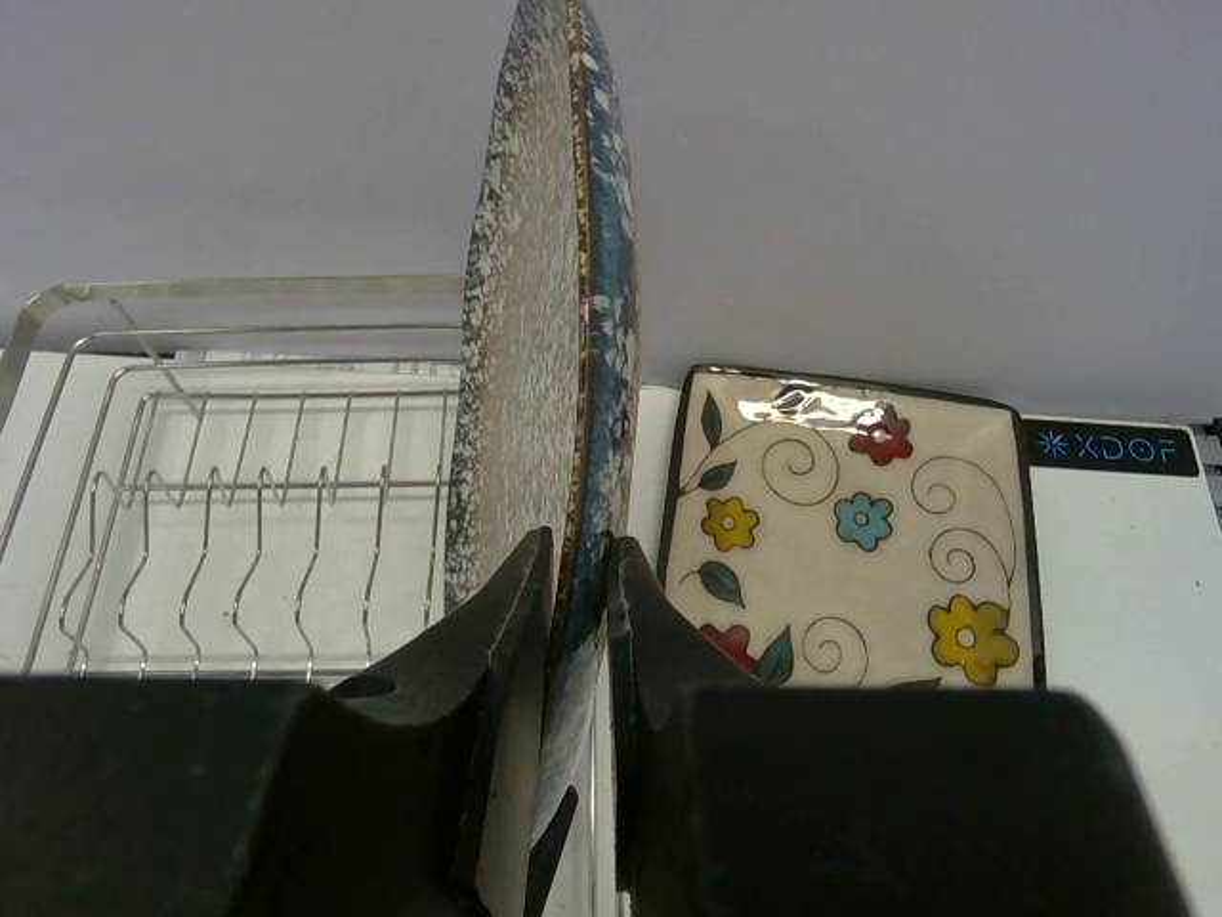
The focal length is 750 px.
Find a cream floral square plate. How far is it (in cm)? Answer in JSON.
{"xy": [850, 539], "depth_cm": 44.0}
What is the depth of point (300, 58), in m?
0.298
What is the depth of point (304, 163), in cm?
35.0
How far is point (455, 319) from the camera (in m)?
0.452
